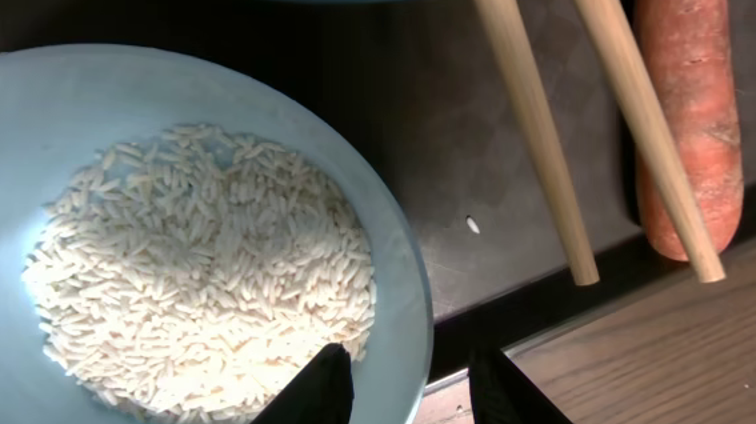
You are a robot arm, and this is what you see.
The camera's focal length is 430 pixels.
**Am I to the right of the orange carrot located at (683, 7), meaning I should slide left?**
No.

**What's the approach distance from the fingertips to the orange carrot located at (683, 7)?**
6 cm.

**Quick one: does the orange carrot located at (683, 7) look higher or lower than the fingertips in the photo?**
Higher.

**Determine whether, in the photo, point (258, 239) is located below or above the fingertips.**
Above.

